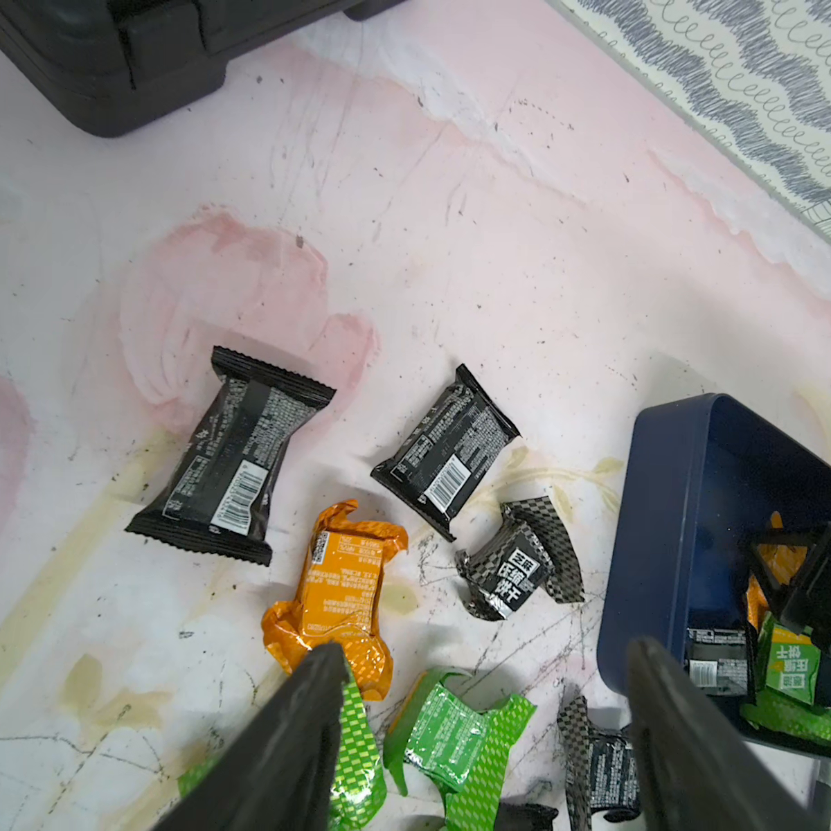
If pixel rows were numbered from the bottom of the photo upward, which of the black packet at (206, 514) or the green cookie packet at (451, 739) would sit on a higher-numbered row? Answer: the black packet
After mirroring the image left-to-right, which would appear higher, the green cookie packet at (451, 739) or the black packet at (206, 514)? Answer: the black packet
If a visual-servo error is the black packet at (206, 514)'s pixel position minus the green cookie packet at (451, 739)'s, does the x part of that error point right or left? Answer: left
